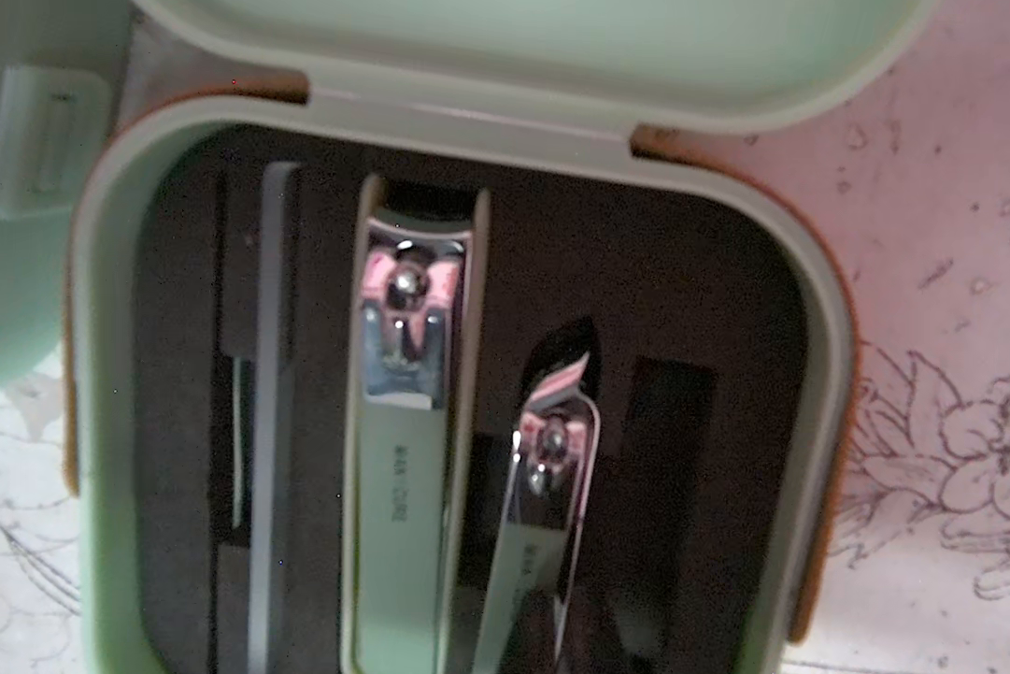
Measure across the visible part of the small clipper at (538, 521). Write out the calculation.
True size: about 1.2 cm
Endpoints: (502, 515), (581, 529)
Size in the image = sqrt((581 - 502)^2 + (529 - 515)^2) = 80 px
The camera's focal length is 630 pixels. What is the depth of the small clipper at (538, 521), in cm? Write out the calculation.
Depth = focal length * true size / size in the image = 630 * 1.2 / 80 = 9.4 cm
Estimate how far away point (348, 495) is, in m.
0.10
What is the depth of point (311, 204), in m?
0.09
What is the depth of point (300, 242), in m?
0.09
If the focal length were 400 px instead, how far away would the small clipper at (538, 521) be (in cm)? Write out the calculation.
Depth = focal length * true size / size in the image = 400 * 1.2 / 80 = 6.0 cm
